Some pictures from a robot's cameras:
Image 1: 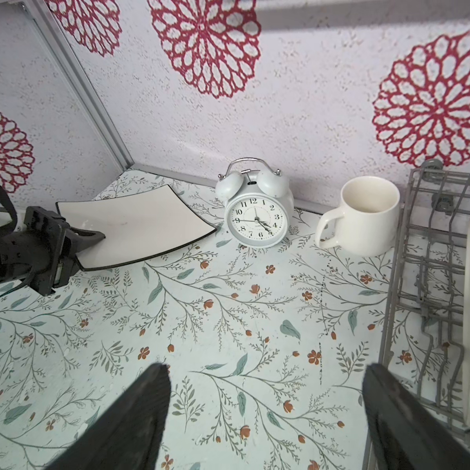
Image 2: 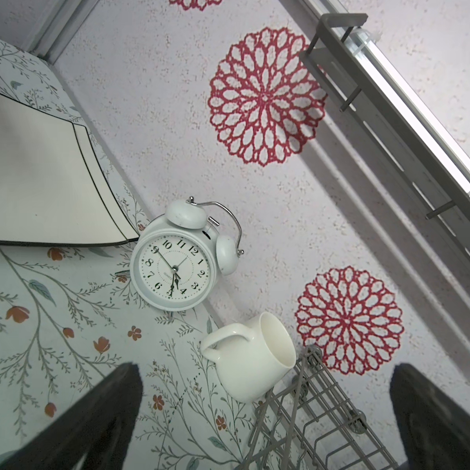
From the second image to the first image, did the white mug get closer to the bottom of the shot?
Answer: No.
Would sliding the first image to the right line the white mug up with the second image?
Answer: No.
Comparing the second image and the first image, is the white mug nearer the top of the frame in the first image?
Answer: Yes.
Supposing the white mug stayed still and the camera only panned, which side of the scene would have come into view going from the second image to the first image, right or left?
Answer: Left.
